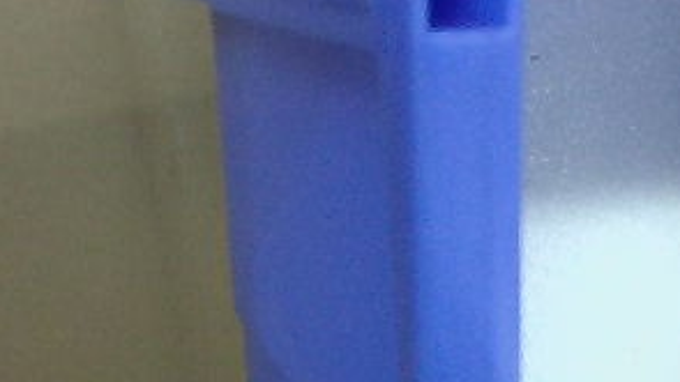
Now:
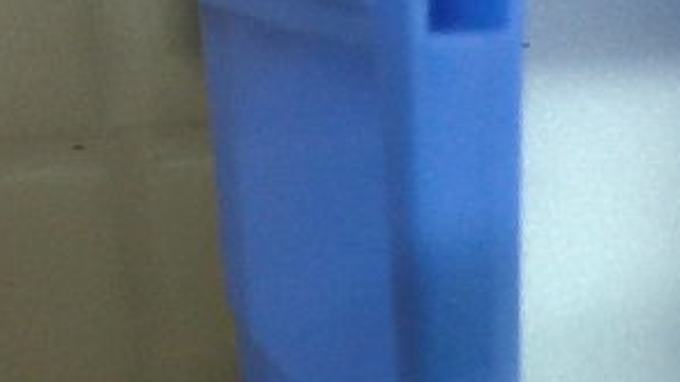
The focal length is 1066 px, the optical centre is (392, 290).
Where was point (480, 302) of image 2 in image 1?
moved
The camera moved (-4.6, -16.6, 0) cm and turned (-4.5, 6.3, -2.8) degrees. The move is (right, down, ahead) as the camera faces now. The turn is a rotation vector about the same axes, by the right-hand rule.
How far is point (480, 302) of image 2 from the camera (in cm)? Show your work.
Same point in image 1: it moved, so can't triangulate
Depth ~ 10.6 cm
